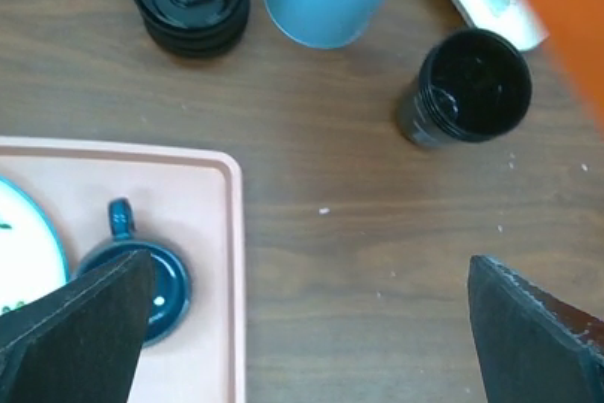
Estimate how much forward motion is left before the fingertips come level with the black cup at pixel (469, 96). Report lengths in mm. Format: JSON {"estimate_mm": 322}
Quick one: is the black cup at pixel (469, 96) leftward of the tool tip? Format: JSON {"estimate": false}
